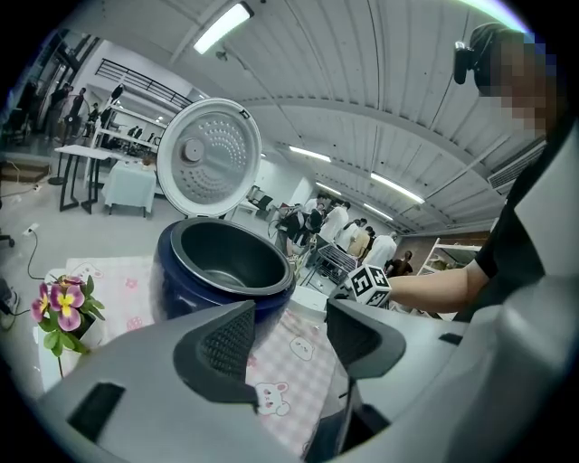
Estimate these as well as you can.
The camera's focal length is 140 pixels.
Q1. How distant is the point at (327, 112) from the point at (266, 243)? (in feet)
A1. 8.4

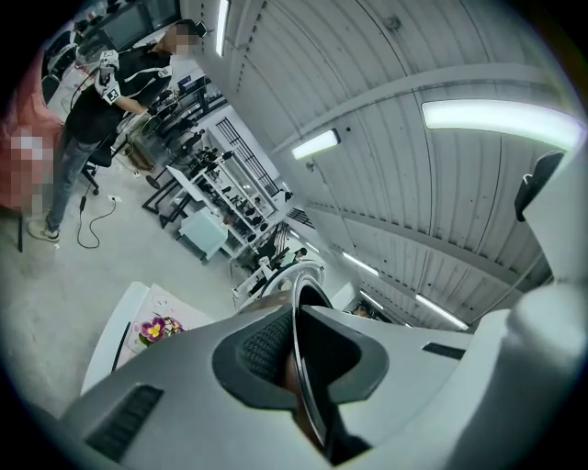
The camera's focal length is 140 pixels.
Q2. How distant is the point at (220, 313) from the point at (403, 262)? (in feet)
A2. 11.5

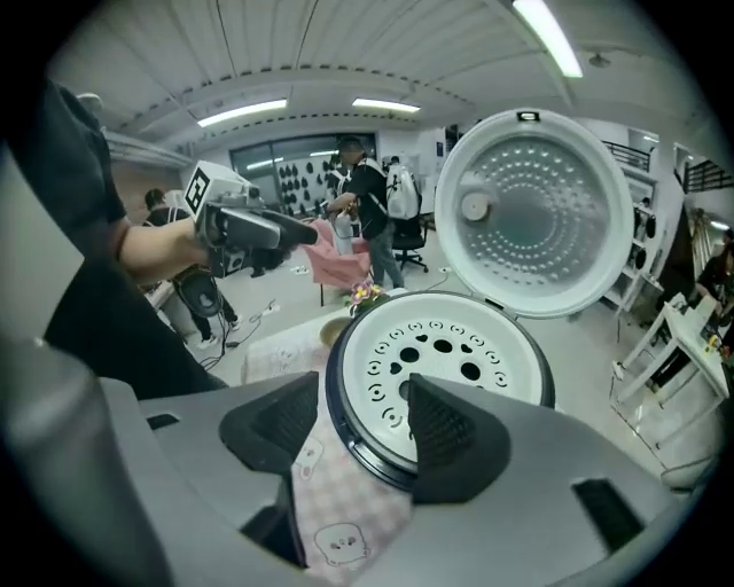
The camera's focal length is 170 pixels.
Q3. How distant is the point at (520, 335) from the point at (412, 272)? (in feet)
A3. 7.5

